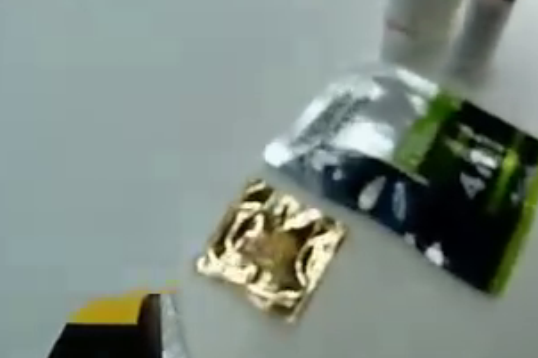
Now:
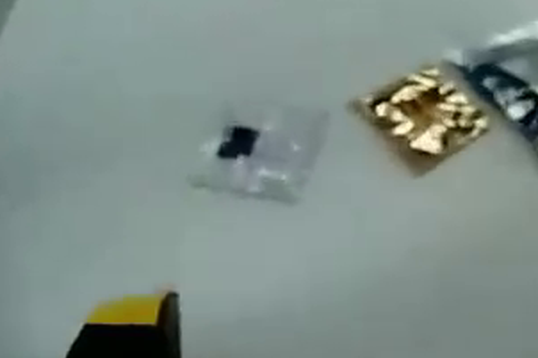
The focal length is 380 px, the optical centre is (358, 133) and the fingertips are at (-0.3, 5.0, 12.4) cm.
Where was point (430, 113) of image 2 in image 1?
[274, 243]
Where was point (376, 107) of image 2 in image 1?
[219, 259]
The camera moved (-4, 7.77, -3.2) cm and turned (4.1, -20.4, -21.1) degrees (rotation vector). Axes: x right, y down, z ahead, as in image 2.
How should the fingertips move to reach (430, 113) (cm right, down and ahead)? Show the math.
Same point in image 1: (274, 243)
Lens distortion: small
Without the rotation = (274, 243) rotated by (-4.1, 20.4, 21.1) degrees = (369, 256)
Disparity in y = 256 - 113 = 143 px
Pixels from centre = 256 - 133 = 123 px
Depth = (focal length · move down - pixels from centre · move ahead) / disparity = (380 · 7.77 - 123 · (-3.2)) / 143 = (2952.6 - (-393.6)) / 143 = 3346.2 / 143 = 23.4 cm
Right of the camera = (x - centre x) · depth / focal length = (430 - 358) · 23.4 / 380 = 4.4 cm
Down from the camera = (y - centre y) · depth / focal length = (113 - 133) · 23.4 / 380 = -1.2 cm
From the fingertips = (right, down, depth) - fingertips = (4.4, -1.2, 23.4) - (-0.3, 5.0, 12.4) = (4.7, -6.2, 11.0) cm
If I closed now, would that point be between the fingertips? no
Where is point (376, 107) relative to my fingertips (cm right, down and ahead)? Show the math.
Same point in image 1: (219, 259)
Lens distortion: large, but it mostly cancels out here
Without the rotation = (219, 259) rotated by (-4.1, 20.4, 21.1) degrees = (318, 246)
Disparity in y = 246 - 107 = 139 px
Pixels from centre = 246 - 133 = 113 px
Depth = (focal length · move down - pixels from centre · move ahead) / disparity = (380 · 7.77 - 113 · (-3.2)) / 139 = (2952.6 - (-361.6)) / 139 = 3314.2 / 139 = 23.8 cm
Right of the camera = (x - centre x) · depth / focal length = (376 - 358) · 23.8 / 380 = 1.1 cm
Down from the camera = (y - centre y) · depth / focal length = (107 - 133) · 23.8 / 380 = -1.6 cm
From the fingertips = (right, down, depth) - fingertips = (1.1, -1.6, 23.8) - (-0.3, 5.0, 12.4) = (1.4, -6.6, 11.4) cm
If I closed now, would that point be between the fingertips? no
